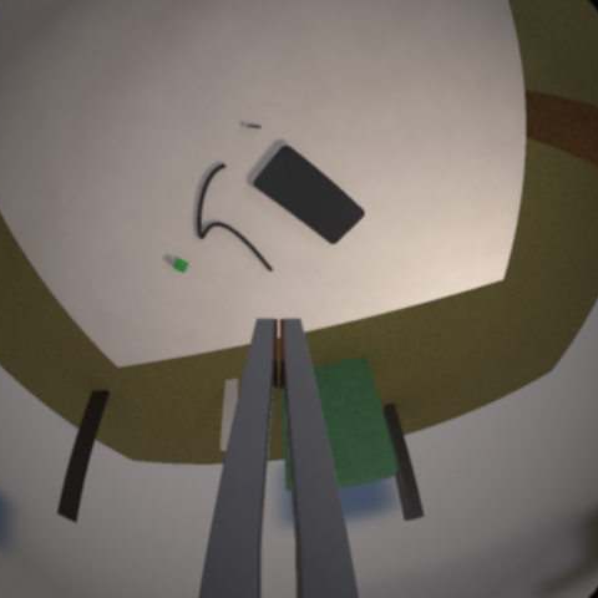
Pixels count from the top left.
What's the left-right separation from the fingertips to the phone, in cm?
right: 3.8 cm
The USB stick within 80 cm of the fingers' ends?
yes
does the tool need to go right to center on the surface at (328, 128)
yes
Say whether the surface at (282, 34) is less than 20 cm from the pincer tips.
no
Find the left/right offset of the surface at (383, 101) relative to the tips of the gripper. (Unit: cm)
right: 13.0 cm
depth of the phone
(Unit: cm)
roughly 32.9 cm
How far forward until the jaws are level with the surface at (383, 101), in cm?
roughly 27.2 cm
